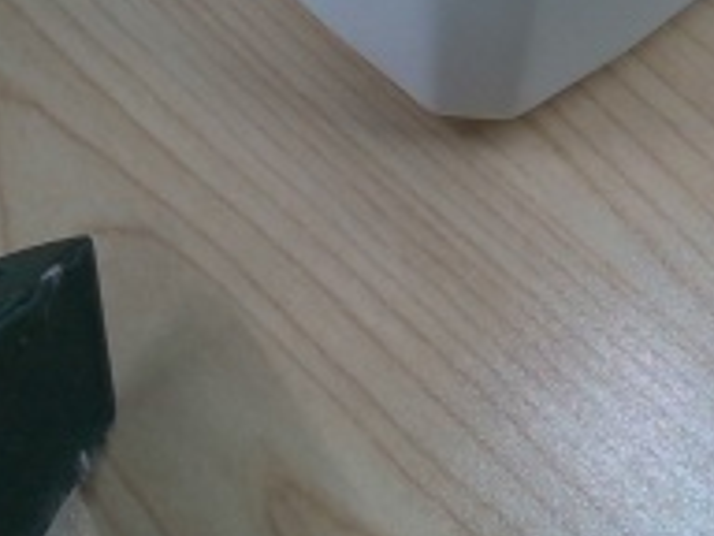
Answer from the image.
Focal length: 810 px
In camera coordinates, pixel (158, 76) has a depth of 4.8 inches.
As far as I can tell, pixel (27, 355) is 2.9 inches from the camera.
Pixel (660, 519) is at a depth of 3.6 inches.
The distance of pixel (403, 333) from pixel (660, 519) is about 1.5 inches.
As the crow flies, pixel (27, 355) to pixel (358, 288) is 1.7 inches.
From the lens, pixel (358, 288) is about 4.2 inches away.
